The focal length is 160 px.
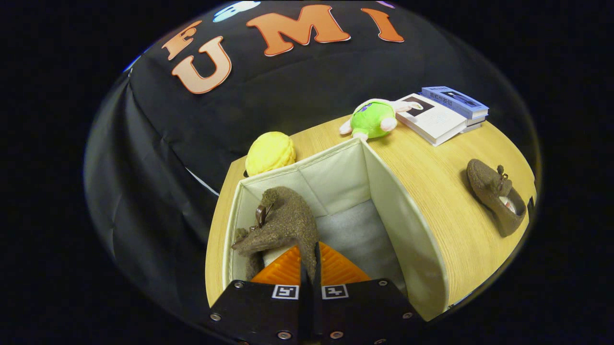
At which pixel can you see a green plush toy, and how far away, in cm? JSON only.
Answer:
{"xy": [376, 118], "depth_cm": 33.9}

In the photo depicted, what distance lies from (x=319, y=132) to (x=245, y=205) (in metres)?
0.439

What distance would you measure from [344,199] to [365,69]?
636 mm

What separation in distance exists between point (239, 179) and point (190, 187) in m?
0.452

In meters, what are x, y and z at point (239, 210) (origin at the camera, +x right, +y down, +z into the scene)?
(-0.098, 0.049, 0.193)

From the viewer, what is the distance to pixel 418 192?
26.9 cm

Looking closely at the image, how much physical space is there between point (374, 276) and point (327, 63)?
76.6cm

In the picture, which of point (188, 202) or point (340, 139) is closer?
point (340, 139)

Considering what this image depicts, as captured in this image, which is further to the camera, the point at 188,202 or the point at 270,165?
the point at 188,202

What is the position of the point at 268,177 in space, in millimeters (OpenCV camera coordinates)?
(-62, -2, 220)

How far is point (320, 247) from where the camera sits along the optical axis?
0.128 meters

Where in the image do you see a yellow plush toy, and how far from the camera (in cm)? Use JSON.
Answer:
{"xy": [270, 152], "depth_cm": 40.1}

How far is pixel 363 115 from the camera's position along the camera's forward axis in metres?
0.363

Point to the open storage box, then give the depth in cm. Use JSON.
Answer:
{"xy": [407, 225], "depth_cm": 13.1}

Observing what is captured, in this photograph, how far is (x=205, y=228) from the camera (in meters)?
0.713

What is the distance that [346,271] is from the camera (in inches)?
3.47

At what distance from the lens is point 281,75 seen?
1.603 feet

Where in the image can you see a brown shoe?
(283, 223)

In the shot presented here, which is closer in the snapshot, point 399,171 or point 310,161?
point 310,161

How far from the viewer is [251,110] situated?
0.590 metres

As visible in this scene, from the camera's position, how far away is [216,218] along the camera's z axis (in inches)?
17.47
